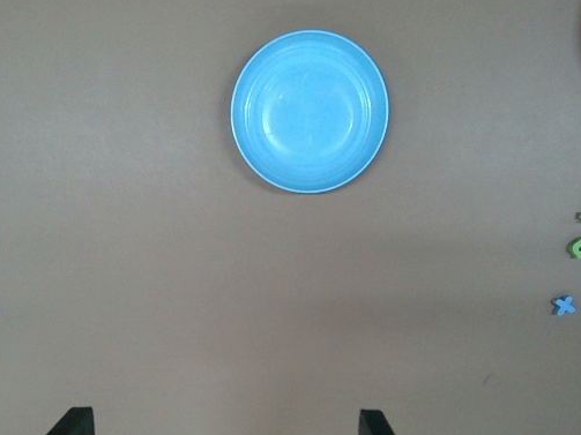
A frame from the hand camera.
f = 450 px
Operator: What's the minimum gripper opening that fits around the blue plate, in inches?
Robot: Around 7.8 inches
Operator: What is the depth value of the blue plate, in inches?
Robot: Around 23.0 inches
